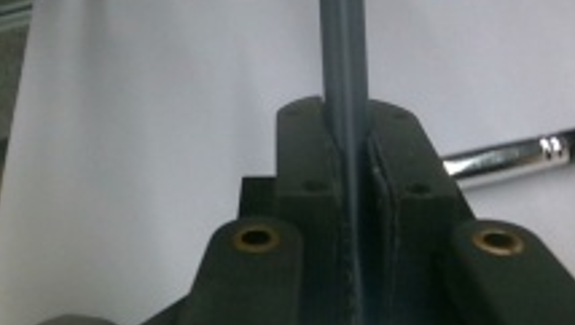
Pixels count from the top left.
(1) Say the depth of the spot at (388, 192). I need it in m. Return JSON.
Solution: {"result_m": 0.079}
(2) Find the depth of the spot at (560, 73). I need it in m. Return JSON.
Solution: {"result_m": 0.240}
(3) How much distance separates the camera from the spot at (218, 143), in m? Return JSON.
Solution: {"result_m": 0.245}
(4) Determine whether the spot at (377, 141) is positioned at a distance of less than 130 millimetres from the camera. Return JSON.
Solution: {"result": true}
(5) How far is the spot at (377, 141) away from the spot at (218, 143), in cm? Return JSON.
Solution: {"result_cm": 16.1}
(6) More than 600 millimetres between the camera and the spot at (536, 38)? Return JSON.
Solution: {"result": false}
